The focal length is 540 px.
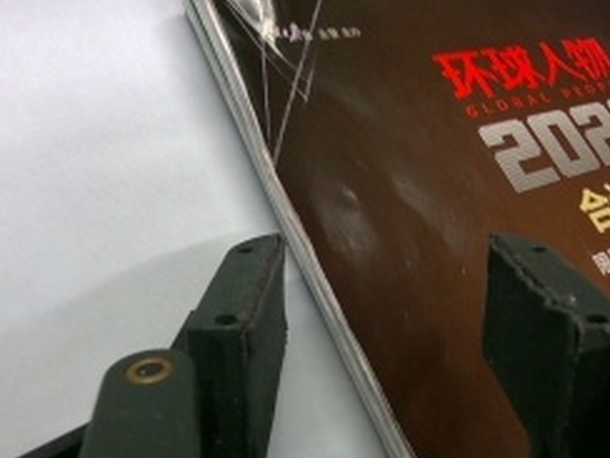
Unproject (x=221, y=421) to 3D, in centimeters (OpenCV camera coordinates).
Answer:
(-1.1, 2.5, 7.1)

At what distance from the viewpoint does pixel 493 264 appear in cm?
9.2

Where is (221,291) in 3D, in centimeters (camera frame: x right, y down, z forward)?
(-1.2, 0.9, 7.8)

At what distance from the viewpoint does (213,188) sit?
125 millimetres

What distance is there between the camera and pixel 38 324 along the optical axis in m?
0.101

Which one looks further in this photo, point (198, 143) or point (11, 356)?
point (198, 143)

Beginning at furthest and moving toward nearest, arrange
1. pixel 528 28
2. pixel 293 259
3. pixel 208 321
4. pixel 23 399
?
pixel 528 28 > pixel 293 259 > pixel 23 399 > pixel 208 321

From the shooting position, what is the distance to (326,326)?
11.6 cm

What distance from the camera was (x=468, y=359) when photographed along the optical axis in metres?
0.113

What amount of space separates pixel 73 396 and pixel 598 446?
8.4cm

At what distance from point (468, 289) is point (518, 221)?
0.027m

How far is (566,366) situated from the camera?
0.069 m

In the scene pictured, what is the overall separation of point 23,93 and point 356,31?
0.284 ft

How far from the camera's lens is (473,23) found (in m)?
0.174

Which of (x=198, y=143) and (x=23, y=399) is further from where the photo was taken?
(x=198, y=143)

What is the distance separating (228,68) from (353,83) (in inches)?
1.34

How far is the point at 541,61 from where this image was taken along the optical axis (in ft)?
0.570

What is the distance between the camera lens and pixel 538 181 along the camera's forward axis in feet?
0.483

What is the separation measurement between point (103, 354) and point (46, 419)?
0.014m

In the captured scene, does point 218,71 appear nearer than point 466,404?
No

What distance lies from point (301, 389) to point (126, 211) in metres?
0.052

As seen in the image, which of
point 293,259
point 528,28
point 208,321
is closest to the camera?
point 208,321

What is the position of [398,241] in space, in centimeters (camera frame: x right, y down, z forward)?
(2.2, 0.3, 12.4)
